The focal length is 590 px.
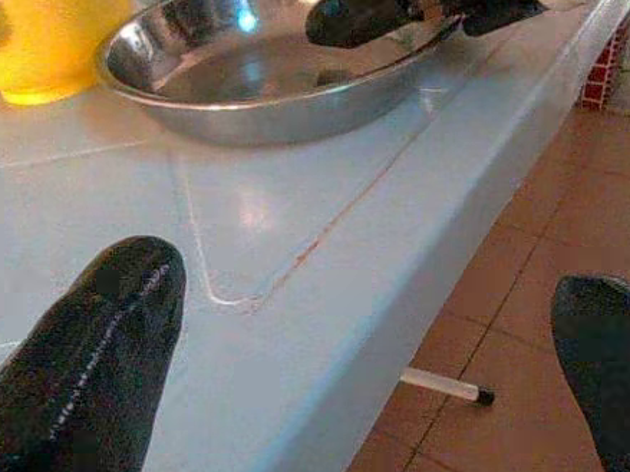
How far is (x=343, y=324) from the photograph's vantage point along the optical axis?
157 millimetres

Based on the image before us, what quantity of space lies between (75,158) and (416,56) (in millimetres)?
153

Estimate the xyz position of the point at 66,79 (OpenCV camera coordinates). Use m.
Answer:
(-0.128, -0.081, 0.303)

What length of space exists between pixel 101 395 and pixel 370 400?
11.3cm

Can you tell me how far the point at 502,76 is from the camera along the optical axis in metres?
0.248

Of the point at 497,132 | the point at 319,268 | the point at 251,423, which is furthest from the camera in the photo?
the point at 497,132

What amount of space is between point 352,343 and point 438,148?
9.7cm

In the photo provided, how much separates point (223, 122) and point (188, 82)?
74 millimetres

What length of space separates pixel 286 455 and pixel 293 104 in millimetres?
137

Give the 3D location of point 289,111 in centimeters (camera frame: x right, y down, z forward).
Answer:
(-1.0, -4.9, 22.9)

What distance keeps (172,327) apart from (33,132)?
230mm

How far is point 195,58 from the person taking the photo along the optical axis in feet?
1.023

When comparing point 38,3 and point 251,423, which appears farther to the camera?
point 38,3

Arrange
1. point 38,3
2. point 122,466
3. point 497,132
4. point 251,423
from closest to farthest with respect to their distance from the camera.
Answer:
1. point 122,466
2. point 251,423
3. point 497,132
4. point 38,3

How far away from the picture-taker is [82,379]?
0.211 feet

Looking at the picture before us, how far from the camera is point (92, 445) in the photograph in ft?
0.214

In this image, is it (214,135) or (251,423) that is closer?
(251,423)

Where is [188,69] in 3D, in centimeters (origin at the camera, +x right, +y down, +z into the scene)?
(-6.6, -8.7, 30.7)

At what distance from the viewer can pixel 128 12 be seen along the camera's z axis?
307mm

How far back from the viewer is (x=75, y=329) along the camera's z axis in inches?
2.75

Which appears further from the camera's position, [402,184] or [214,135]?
[214,135]

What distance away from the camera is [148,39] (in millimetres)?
302

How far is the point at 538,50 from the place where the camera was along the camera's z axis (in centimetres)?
26.1
